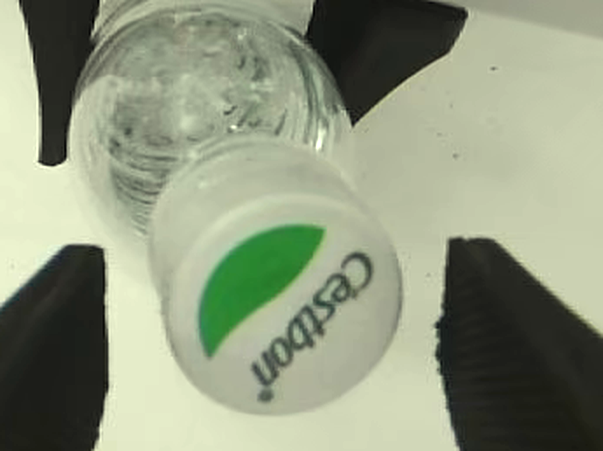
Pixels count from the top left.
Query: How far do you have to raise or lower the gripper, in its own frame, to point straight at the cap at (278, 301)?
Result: 3 mm up
